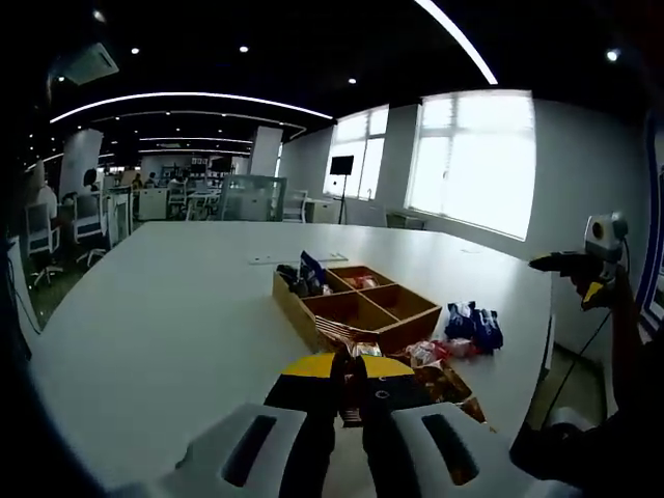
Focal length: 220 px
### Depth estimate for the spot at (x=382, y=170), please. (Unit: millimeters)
3280 mm

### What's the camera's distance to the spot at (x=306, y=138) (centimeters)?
524.9 cm

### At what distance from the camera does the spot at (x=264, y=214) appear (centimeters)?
131.3 cm

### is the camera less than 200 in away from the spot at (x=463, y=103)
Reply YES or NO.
YES

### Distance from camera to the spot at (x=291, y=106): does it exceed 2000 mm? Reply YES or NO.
YES

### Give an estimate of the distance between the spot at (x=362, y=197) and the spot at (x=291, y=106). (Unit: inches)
89.9 in

